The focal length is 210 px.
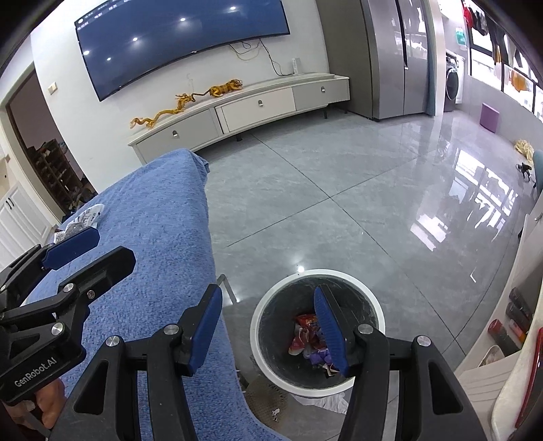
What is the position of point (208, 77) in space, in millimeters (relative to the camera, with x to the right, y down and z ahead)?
(-452, -1217, 1206)

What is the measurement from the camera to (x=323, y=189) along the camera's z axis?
97.7 centimetres

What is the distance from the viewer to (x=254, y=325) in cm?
36.6

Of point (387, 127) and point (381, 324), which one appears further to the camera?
point (387, 127)

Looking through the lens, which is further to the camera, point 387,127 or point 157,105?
point 387,127

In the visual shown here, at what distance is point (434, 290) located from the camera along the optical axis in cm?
54.6

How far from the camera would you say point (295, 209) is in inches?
36.47

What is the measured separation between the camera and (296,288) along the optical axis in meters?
0.426

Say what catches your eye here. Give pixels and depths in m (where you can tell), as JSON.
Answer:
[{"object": "white-rimmed bin", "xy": [317, 331]}, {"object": "grey tiled floor", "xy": [356, 204], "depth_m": 0.874}, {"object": "crumpled tissue", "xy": [331, 404], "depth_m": 0.416}]

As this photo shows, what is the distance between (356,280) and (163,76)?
67.52 inches

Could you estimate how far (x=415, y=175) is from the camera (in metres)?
0.923

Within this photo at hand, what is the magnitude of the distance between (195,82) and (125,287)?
1617 mm

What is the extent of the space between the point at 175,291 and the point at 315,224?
71.5cm

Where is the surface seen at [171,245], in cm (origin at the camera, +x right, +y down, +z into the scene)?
(-12.4, 1.1, 24.9)

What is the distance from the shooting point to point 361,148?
3.839 feet

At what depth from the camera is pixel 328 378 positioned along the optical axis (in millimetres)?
344

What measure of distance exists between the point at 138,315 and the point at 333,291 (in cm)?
37.3

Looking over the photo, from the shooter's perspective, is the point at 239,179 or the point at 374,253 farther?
the point at 239,179
